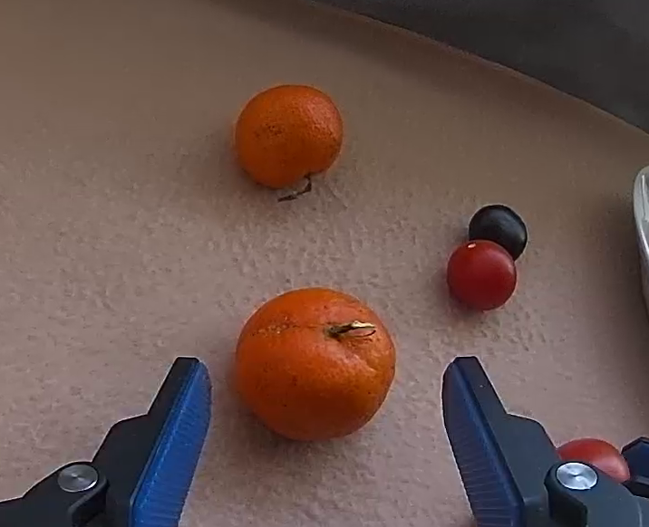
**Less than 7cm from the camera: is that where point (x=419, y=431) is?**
No

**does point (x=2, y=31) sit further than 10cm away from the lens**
Yes

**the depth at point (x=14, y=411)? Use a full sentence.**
The camera sees point (x=14, y=411) at a depth of 11.6cm.

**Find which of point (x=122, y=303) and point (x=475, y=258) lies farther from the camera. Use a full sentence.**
Comparing point (x=475, y=258) and point (x=122, y=303), the more distant object is point (x=475, y=258).

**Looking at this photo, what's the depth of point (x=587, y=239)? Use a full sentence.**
Point (x=587, y=239) appears at a camera distance of 25.7cm.

